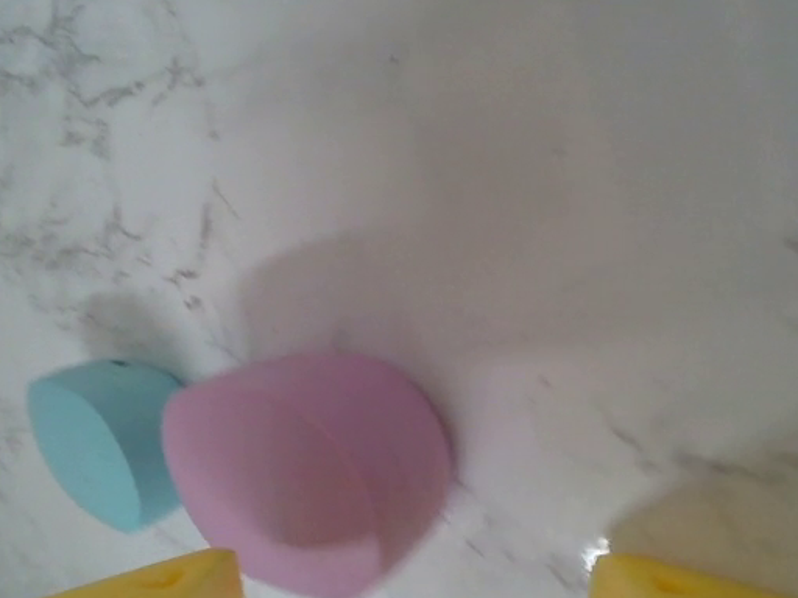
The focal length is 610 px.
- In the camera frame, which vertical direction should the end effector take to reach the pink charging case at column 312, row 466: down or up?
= up
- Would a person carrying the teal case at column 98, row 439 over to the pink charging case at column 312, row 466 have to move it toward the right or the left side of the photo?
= right
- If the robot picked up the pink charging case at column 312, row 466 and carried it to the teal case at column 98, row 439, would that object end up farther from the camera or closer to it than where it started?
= farther
